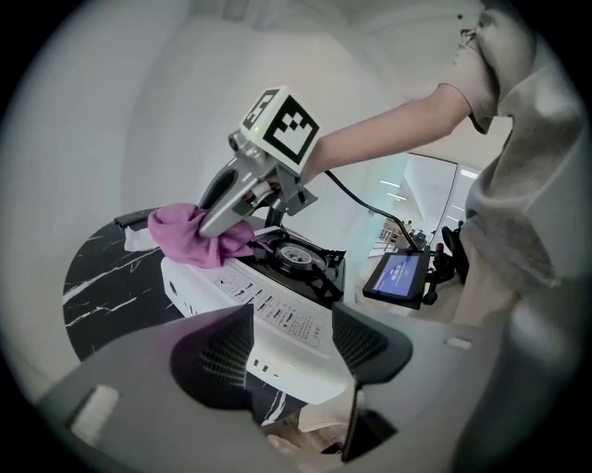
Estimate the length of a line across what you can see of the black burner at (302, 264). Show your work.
Physical size ≈ 16.9 cm
Edges: (261, 245), (343, 283)
Size in the image = sqrt((343 - 261)^2 + (283 - 245)^2) = 90 px
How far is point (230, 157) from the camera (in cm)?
78.7
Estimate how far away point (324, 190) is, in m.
1.350
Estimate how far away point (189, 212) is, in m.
0.135
